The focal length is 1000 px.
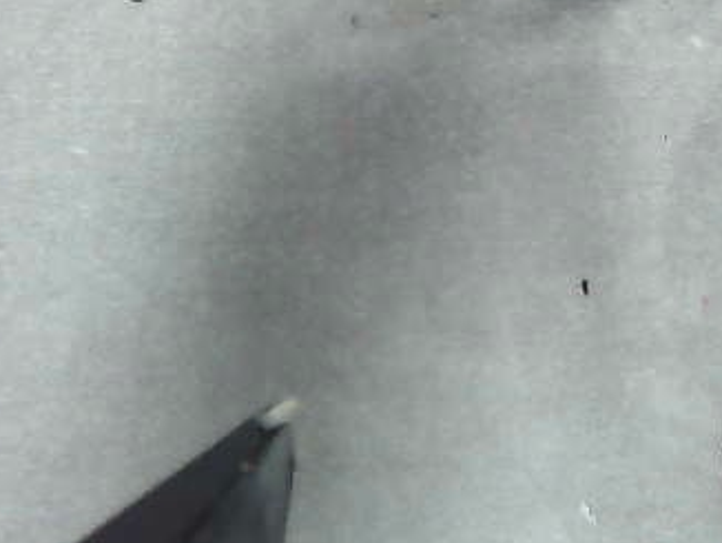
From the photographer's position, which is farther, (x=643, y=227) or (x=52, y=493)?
(x=643, y=227)

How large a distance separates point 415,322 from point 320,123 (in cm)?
7.5

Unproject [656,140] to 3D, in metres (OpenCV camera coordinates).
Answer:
(0.105, -0.046, 0.347)

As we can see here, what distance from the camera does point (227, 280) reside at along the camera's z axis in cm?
33.2

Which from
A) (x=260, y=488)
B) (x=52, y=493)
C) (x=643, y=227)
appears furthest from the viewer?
(x=643, y=227)

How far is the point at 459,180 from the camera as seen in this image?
342 millimetres

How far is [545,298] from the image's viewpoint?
33.4 cm

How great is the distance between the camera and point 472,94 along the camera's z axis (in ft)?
1.141

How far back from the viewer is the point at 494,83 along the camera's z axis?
349 millimetres

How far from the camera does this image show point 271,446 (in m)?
0.116

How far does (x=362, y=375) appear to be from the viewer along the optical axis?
1.075 ft

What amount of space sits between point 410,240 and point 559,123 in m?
0.068

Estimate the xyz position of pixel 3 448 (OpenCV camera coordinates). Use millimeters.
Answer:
(-103, 51, 321)

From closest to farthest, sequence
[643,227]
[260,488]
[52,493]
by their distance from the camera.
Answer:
[260,488] → [52,493] → [643,227]

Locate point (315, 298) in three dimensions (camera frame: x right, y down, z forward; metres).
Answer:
(-0.014, 0.008, 0.332)

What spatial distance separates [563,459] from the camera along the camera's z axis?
0.324 metres

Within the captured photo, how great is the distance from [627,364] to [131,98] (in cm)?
18.6

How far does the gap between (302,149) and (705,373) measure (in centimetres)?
15.6

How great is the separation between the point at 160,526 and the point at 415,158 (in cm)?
25.5

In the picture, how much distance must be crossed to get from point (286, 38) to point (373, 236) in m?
0.076

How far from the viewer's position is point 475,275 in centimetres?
33.5

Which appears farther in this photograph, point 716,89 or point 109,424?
point 716,89
